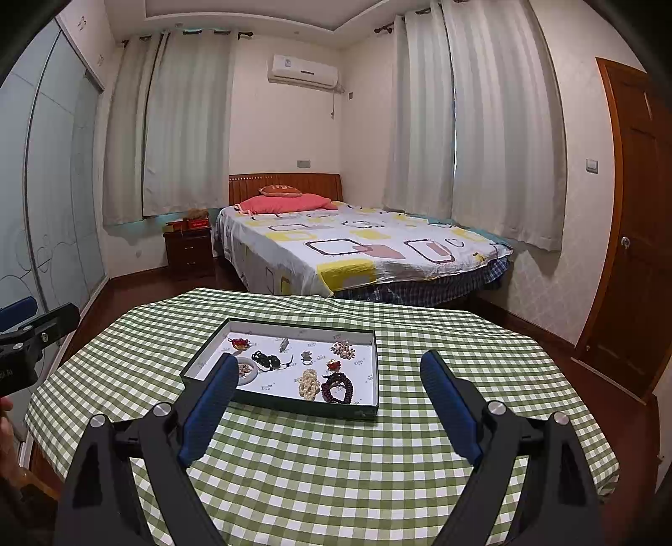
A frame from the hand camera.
depth reading for the spot at pixel (167, 127) (inches): 70
depth reading for the spot at pixel (407, 391) (inches): 16
depth reading for the spot at pixel (107, 255) (inches): 76
depth reading for the spot at pixel (325, 488) (inches): 10
